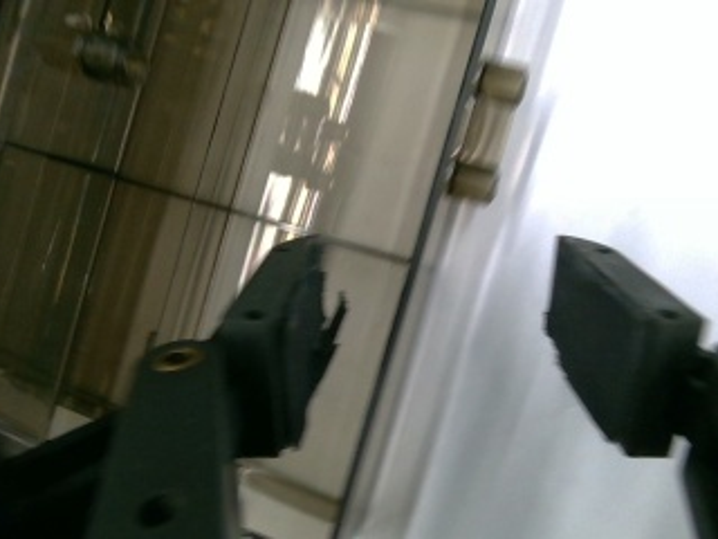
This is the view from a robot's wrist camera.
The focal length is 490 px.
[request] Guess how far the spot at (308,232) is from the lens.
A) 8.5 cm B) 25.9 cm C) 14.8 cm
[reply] C
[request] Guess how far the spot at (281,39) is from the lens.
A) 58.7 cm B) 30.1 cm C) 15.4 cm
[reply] C
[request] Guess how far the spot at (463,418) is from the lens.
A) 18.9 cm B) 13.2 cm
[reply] B
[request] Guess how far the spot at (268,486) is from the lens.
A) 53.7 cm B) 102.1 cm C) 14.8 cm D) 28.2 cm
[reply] C
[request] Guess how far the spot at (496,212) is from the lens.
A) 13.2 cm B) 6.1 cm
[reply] A
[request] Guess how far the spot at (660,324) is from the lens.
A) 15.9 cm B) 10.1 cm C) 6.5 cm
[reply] C
